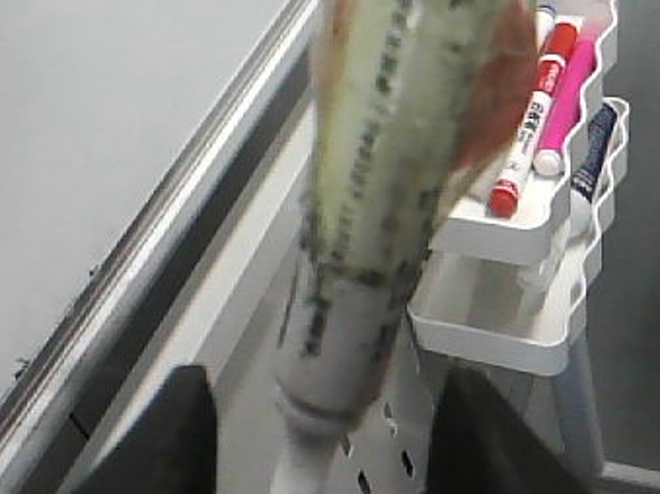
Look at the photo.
- Need depth of the red marker seen at (x=503, y=201) from the camera.
- 0.448 meters.
- What lateral offset do the fingertips have to make up to be aligned with the red marker seen at (x=503, y=201)?
- Right by 0.088 meters.
